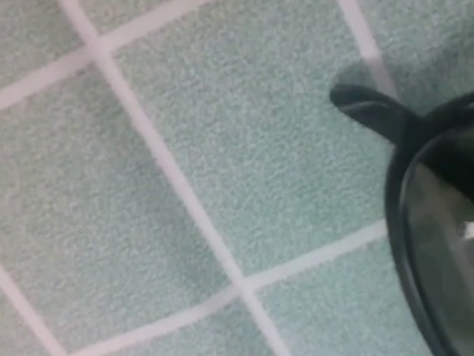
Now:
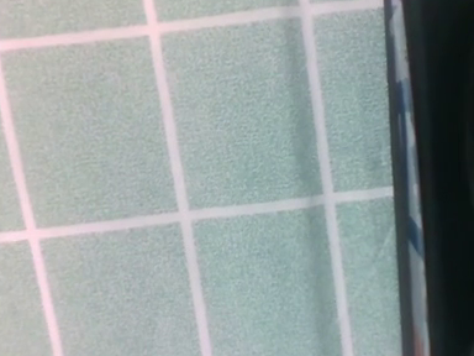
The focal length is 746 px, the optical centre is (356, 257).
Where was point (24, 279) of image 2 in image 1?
out of view
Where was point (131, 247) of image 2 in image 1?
out of view
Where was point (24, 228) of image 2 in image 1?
out of view
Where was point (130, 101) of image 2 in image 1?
out of view
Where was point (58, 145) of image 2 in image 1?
out of view
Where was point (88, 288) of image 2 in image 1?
out of view
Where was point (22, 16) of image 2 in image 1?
out of view
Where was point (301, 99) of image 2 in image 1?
out of view
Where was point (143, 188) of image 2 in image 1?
out of view
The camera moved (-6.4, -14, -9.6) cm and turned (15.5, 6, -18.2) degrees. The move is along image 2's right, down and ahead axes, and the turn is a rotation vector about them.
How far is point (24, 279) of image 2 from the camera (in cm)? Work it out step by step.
In image 1: out of view, so can't triangulate
Depth by eye ≈ 20.3 cm
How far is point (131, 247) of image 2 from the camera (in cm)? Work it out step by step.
In image 1: out of view, so can't triangulate
Depth by eye ≈ 20.3 cm
